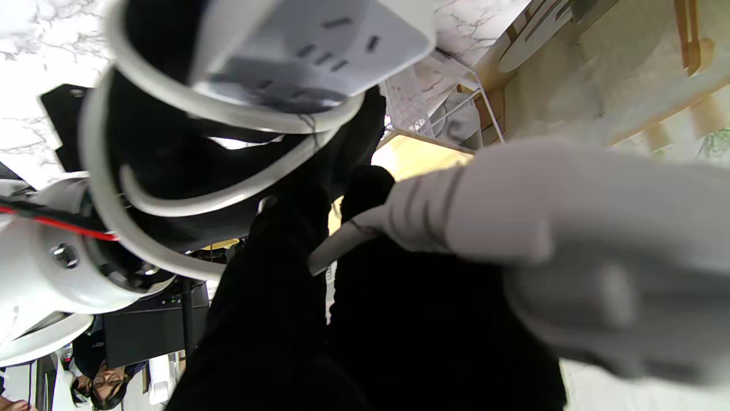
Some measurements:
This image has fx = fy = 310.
[request] So how far away from us is the spot at x=429, y=96 in this picture?
[reply] roughly 551 mm
[request] Pick the nearer of the spot at x=488, y=89 and the spot at x=645, y=137.
[reply] the spot at x=645, y=137
[request] Camera-to-spot at x=490, y=133 range?
[reply] roughly 811 mm
[request] How far is the spot at x=612, y=33 from where the picture was taken?
[reply] roughly 540 mm
